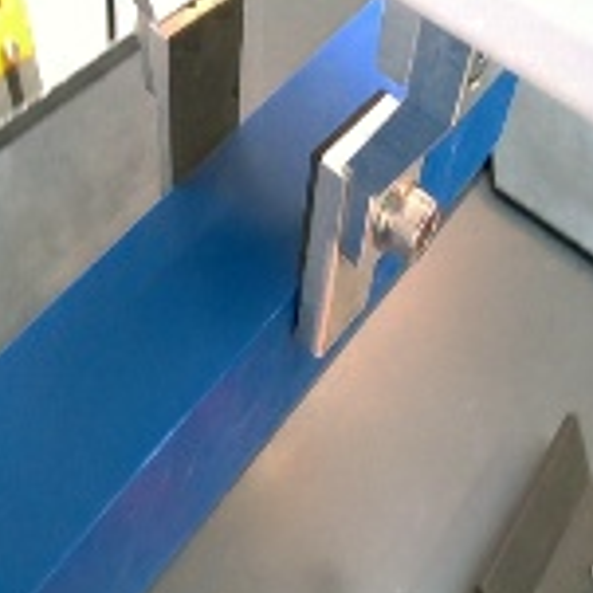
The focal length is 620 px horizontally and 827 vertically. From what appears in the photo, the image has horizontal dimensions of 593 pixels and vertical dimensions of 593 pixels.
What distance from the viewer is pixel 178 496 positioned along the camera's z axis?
0.473ft

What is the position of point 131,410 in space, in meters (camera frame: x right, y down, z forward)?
(-0.036, 0.019, 0.130)

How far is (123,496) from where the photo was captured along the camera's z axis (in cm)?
12.2

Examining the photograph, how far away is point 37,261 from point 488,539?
30.6 centimetres

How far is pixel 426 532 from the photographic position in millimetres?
398

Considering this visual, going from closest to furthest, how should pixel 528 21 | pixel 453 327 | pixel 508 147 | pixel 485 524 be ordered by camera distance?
pixel 528 21 → pixel 485 524 → pixel 453 327 → pixel 508 147

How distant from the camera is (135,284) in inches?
5.82

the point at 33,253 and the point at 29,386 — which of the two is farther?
the point at 33,253

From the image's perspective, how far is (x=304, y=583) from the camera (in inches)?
14.64

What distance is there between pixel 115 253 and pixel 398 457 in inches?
12.14

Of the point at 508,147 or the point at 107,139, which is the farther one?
the point at 508,147

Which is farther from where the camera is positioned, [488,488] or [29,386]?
[488,488]

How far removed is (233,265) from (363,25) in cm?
8.8

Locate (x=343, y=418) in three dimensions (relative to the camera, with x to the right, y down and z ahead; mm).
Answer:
(32, 65, 435)

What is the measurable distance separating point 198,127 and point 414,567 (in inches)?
11.33

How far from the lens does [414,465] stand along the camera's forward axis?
422mm

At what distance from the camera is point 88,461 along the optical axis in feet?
0.401

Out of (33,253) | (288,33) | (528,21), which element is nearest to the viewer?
(528,21)

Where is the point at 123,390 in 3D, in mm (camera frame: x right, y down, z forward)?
(-38, 16, 132)

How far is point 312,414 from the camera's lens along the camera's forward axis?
0.433 metres

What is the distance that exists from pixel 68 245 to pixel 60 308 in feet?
0.710

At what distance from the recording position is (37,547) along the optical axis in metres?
0.112

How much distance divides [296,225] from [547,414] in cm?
35.1
